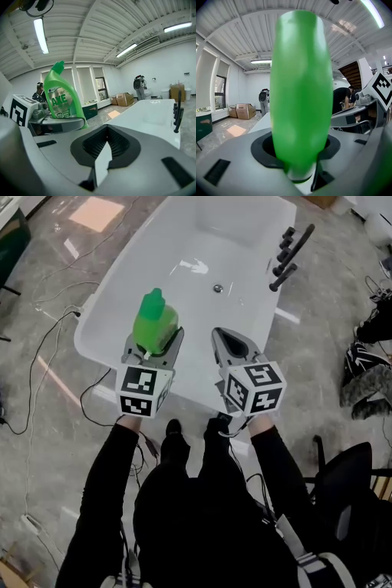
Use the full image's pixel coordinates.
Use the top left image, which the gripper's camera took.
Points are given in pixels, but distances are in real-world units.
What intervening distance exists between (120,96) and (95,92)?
1.300 m

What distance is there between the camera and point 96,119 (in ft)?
6.982

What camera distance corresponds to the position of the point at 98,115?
240.4cm

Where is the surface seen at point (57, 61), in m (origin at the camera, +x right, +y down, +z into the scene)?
(-1.905, -1.648, 2.198)

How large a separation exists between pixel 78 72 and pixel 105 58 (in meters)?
1.640

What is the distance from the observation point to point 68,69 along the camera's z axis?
2.652m

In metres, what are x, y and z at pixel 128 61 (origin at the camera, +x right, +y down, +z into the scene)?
(1.783, -2.195, 2.804)

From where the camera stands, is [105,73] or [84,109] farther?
[105,73]

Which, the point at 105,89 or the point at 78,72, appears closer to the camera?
the point at 78,72

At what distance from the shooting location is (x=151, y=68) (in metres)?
1.991

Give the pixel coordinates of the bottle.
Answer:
(62, 97)

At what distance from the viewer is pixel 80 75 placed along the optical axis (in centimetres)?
290.6

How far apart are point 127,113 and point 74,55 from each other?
2622 mm

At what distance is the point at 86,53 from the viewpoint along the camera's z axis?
223.2cm

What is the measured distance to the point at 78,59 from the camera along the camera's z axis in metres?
2.468

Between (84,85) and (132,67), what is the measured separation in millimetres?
3067

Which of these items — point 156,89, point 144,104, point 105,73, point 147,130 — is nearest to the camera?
point 147,130

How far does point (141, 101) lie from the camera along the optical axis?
3.269 feet
